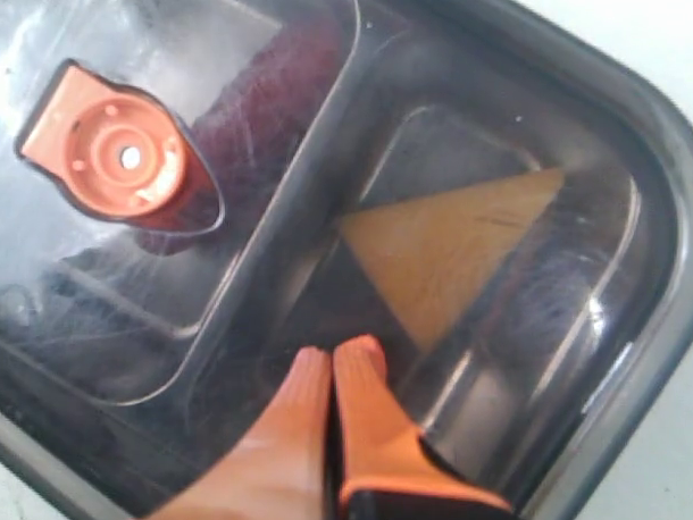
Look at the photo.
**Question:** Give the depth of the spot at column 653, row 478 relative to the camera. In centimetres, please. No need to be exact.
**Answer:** Roughly 19 centimetres from the viewpoint.

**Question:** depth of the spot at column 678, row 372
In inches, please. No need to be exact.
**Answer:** Roughly 7 inches from the viewpoint.

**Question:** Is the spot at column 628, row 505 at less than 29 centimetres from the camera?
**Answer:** yes

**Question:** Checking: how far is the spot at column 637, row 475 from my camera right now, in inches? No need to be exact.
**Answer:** Looks like 8 inches.

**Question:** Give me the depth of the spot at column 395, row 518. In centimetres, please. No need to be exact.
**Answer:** The spot at column 395, row 518 sits about 6 centimetres away.

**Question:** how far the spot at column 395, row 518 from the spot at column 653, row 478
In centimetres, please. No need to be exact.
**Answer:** Around 17 centimetres.

